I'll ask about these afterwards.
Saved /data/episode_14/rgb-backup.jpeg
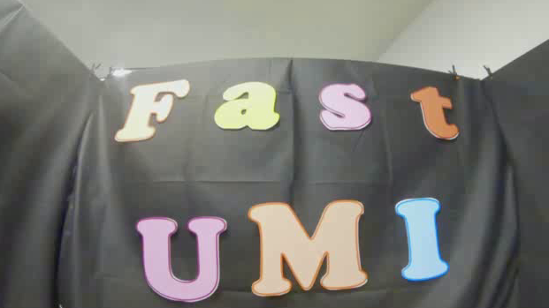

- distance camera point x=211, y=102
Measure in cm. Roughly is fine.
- Approximately 105 centimeters.
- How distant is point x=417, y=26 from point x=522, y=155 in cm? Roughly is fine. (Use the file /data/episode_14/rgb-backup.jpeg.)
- Approximately 156 centimeters.
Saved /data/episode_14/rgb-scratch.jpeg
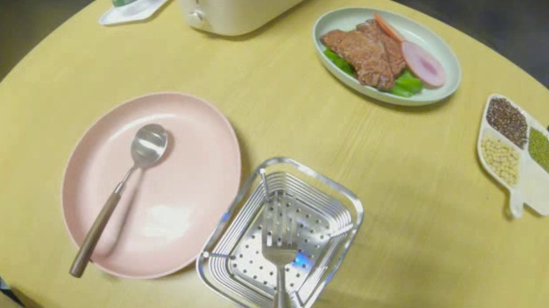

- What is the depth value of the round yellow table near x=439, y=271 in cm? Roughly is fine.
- Approximately 25 centimeters.
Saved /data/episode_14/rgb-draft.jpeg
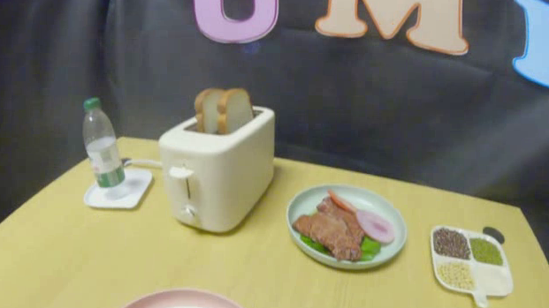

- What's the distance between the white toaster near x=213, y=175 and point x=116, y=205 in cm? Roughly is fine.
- Approximately 27 centimeters.
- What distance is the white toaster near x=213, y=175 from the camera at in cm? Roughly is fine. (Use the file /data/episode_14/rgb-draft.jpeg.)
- Approximately 39 centimeters.
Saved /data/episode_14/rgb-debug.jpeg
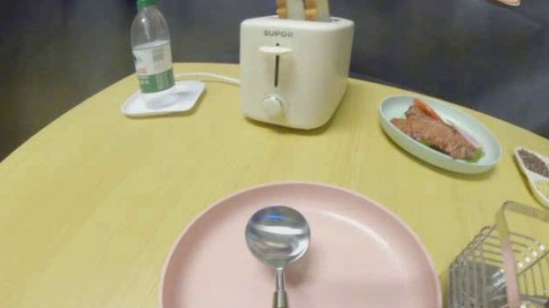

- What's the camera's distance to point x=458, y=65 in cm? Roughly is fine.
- Approximately 55 centimeters.
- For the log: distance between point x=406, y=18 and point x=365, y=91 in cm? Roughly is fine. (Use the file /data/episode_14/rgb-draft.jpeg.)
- Approximately 23 centimeters.
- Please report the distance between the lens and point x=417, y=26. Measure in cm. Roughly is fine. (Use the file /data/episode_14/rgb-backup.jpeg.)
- Approximately 185 centimeters.
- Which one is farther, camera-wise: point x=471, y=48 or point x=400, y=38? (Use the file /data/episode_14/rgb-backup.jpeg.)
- Point x=400, y=38.
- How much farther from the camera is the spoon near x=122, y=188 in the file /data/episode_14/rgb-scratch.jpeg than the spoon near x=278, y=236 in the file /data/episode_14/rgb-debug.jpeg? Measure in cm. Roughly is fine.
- 9 centimeters.
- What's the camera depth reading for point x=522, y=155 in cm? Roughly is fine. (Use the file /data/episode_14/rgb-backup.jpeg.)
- Approximately 80 centimeters.
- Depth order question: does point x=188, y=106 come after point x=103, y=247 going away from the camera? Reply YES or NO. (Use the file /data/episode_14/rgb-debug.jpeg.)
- YES.
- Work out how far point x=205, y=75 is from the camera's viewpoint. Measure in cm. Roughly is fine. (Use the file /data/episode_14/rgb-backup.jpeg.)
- Approximately 113 centimeters.
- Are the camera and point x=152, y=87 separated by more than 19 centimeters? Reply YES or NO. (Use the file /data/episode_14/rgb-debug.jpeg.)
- YES.
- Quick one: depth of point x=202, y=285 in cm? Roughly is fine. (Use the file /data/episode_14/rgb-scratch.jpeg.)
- Approximately 25 centimeters.
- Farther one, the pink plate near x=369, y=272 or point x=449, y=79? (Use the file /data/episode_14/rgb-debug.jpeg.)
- Point x=449, y=79.
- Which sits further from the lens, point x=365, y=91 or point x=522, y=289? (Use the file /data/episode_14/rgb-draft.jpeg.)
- Point x=365, y=91.
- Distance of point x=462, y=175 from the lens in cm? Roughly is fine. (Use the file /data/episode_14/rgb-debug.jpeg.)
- Approximately 34 centimeters.
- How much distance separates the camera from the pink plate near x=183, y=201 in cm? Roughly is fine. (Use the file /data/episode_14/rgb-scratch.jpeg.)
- Approximately 28 centimeters.
